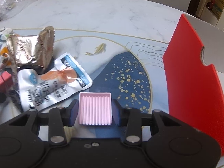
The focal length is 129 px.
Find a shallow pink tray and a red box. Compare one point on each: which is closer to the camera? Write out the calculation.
Shallow pink tray: at (95, 108), depth ~ 14.8 cm
Red box: at (197, 75), depth ~ 11.7 cm
Compare the depths: 11.7 < 14.8
Answer: red box
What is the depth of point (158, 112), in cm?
8.5
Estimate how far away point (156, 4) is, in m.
0.430
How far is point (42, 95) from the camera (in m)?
0.176
